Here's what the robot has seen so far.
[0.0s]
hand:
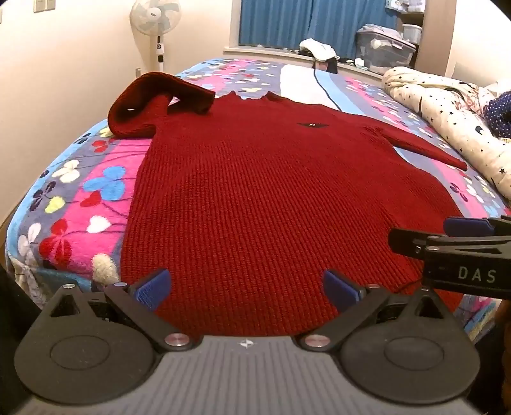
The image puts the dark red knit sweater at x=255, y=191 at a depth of two hundred ninety-eight millimetres.
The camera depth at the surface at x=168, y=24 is one thousand four hundred thirty-three millimetres.
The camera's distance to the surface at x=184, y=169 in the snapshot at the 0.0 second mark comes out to three hundred thirteen millimetres.
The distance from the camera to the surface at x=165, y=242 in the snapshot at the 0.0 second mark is two hundred thirty-two millimetres.
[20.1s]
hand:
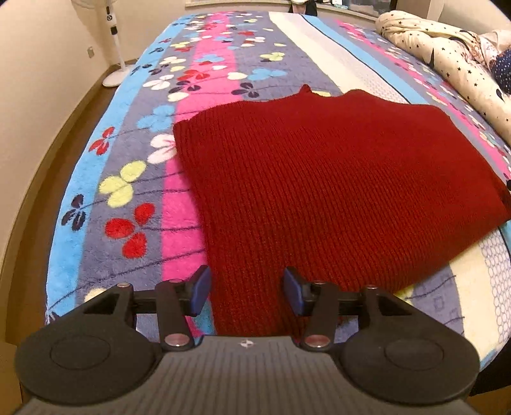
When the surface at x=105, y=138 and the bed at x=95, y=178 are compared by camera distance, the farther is the surface at x=105, y=138.
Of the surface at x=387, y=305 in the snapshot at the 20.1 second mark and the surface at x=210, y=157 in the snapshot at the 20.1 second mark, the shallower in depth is the surface at x=387, y=305 in the snapshot at the 20.1 second mark.
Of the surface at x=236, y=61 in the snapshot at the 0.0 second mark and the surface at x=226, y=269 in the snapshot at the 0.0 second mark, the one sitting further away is the surface at x=236, y=61 in the snapshot at the 0.0 second mark.
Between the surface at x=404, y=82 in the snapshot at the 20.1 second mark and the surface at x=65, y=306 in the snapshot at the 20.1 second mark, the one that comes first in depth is the surface at x=65, y=306 in the snapshot at the 20.1 second mark.
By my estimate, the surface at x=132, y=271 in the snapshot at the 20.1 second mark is one hundred ninety-six millimetres from the camera.
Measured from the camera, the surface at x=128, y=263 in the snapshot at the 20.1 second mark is two hundred millimetres away.
